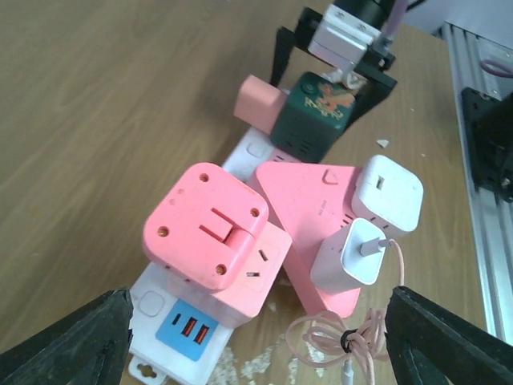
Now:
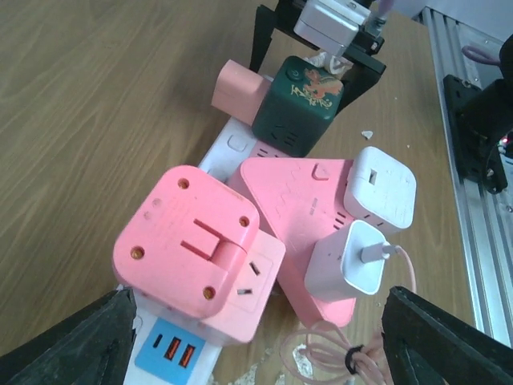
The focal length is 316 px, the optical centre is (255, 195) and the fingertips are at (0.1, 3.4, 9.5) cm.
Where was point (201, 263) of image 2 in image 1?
[216, 244]
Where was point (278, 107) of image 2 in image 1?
[293, 117]
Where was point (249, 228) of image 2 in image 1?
[259, 219]
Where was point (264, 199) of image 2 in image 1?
[276, 198]
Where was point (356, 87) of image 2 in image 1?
[368, 100]
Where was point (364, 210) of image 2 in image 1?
[370, 213]
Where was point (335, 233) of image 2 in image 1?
[339, 231]
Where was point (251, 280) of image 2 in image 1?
[259, 265]
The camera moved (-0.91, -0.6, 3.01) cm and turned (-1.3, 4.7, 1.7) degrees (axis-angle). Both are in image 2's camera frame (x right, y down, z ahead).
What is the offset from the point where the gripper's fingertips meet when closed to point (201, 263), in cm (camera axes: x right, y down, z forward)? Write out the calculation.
Same point in image 1: (216, 244)
Lens distortion: small
Without the rotation = (216, 244) rotated by (1.3, -4.7, -1.7) degrees = (191, 239)
Disparity in y = 239 - 263 = -24 px
Pixels from centre = 239 - 195 = 44 px
Depth = (focal length * move down - pixels from centre * move ahead) / disparity = (316 * (-0.6) - 44 * 3.01) / (-24) = (-189.6 - 132.44) / (-24) = -322.04 / (-24) = 13.4 cm
Right of the camera = (x - centre x) * depth / focal length = (201 - 255) * 13.4 / 316 = -2.3 cm
Down from the camera = (y - centre y) * depth / focal length = (263 - 195) * 13.4 / 316 = 2.9 cm
Offset = (right, down, depth) - fingertips = (-2.3, 2.9, 13.4) - (0.1, 3.4, 9.5) = (-2.4, -0.5, 3.9) cm
Between the fingers? no
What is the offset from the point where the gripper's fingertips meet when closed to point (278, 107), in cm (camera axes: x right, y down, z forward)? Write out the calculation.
Same point in image 1: (293, 117)
Lens distortion: small
Without the rotation = (293, 117) rotated by (1.3, -4.7, -1.7) degrees = (265, 109)
Disparity in x = 265 - 278 = -13 px
Pixels from centre = 265 - 255 = 10 px
Depth = (focal length * move right - pixels from centre * move ahead) / disparity = (316 * (-0.91) - 10 * 3.01) / (-13) = (-287.56 - 30.1) / (-13) = -317.66 / (-13) = 24.4 cm
Right of the camera = (x - centre x) * depth / focal length = (278 - 255) * 24.4 / 316 = 1.8 cm
Down from the camera = (y - centre y) * depth / focal length = (107 - 195) * 24.4 / 316 = -6.8 cm
Offset = (right, down, depth) - fingertips = (1.8, -6.8, 24.4) - (0.1, 3.4, 9.5) = (1.7, -10.2, 14.9) cm
Between the fingers? no
